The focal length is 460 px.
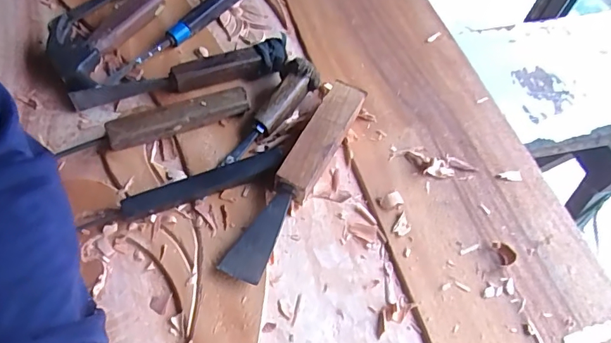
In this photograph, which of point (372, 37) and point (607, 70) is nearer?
point (372, 37)

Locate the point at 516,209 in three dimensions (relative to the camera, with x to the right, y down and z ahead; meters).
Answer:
(0.202, 0.036, 0.450)

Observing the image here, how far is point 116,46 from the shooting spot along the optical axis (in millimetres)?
501

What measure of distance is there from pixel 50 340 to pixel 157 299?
0.105 meters

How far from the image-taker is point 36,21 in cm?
52.7

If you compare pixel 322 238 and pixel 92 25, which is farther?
pixel 92 25

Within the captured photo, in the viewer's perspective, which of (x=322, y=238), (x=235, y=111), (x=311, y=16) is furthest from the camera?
(x=311, y=16)

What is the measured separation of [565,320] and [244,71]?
1.244 ft

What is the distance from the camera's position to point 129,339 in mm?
355

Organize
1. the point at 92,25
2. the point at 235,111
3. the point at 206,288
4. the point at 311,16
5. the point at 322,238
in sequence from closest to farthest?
the point at 206,288
the point at 322,238
the point at 235,111
the point at 92,25
the point at 311,16

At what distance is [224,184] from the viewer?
0.419 metres

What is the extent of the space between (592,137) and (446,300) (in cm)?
29.7

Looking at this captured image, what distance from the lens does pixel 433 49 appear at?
558 mm

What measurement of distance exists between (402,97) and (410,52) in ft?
0.236

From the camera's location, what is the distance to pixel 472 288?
15.79 inches

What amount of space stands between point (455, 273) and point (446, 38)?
0.965 ft

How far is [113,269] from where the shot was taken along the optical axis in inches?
15.09

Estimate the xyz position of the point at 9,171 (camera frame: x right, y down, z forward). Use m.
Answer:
(-0.190, 0.000, 0.292)

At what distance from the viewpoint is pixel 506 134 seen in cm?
49.3

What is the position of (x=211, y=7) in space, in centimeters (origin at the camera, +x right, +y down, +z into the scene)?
(-10.9, -19.0, 54.2)

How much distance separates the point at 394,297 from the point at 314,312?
0.230 ft

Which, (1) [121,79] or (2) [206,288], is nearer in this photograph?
(2) [206,288]

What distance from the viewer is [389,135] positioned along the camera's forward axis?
18.96 inches
